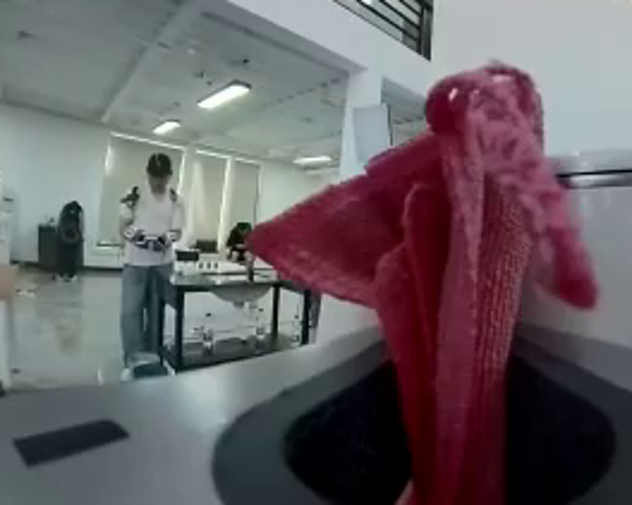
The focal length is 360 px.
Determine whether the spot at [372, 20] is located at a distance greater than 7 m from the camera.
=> nope
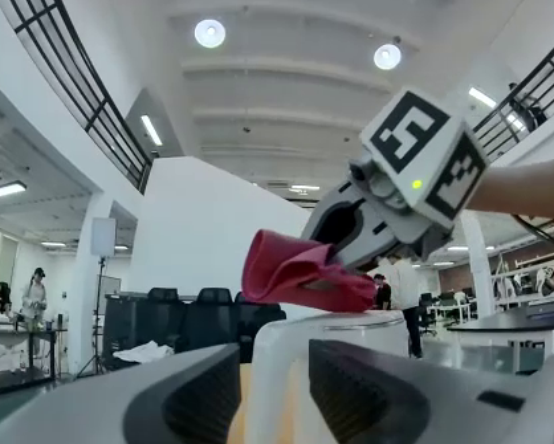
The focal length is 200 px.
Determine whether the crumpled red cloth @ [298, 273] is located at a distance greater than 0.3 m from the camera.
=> nope
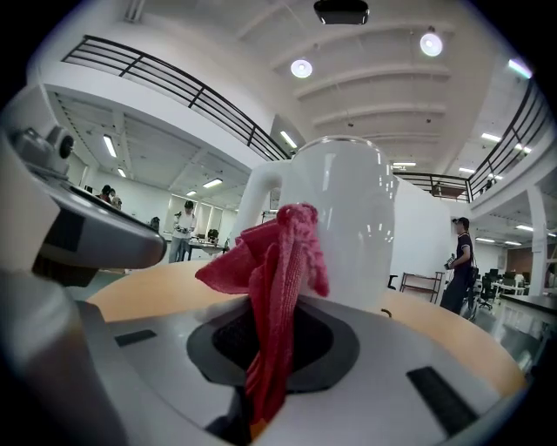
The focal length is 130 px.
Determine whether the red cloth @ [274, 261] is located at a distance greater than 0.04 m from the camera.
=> yep
